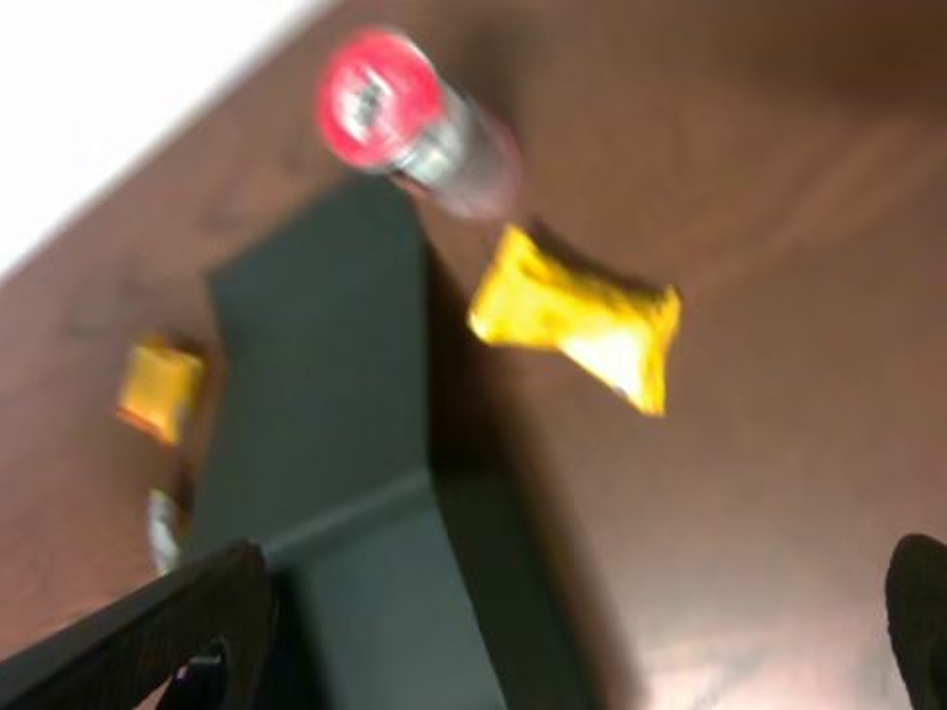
What's the spatial distance between the yellow packet @ (545, 306) and the red-topped chip can @ (409, 131) in inches?
=> 4.5 in
How much is the width of the red-topped chip can @ (409, 131) in inches?
=> 2.2 in
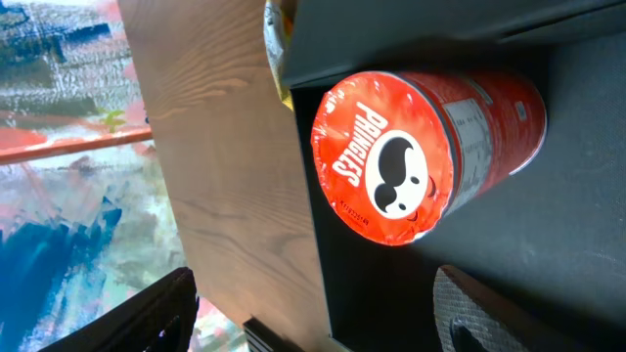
How much is the width of the red can @ (423, 136) in inches?
=> 2.3 in
